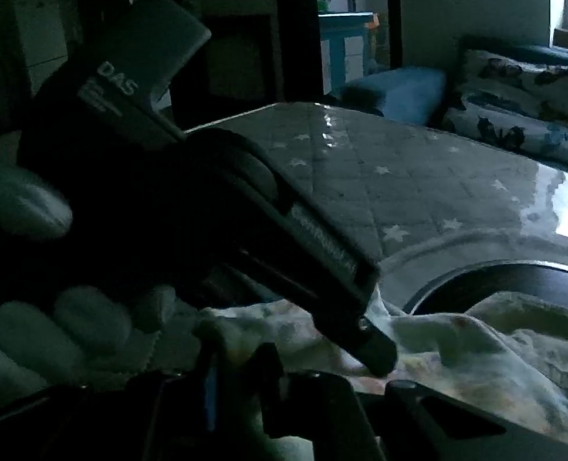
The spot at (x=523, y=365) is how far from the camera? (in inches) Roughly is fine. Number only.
8
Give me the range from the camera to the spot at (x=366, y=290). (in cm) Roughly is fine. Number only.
15
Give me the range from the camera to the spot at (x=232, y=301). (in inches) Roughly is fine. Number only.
9
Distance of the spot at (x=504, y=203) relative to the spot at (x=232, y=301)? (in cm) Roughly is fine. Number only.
32
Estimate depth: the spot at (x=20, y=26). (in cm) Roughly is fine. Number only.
321
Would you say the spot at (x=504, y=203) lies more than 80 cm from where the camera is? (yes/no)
No
